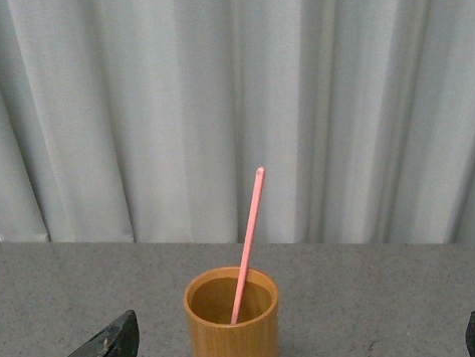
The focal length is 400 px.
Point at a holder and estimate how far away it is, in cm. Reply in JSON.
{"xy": [234, 345], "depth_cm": 32.4}
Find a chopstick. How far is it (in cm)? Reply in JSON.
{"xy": [247, 243], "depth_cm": 36.9}
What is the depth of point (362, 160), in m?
0.611
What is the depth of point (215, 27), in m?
0.504
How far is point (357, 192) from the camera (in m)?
0.638
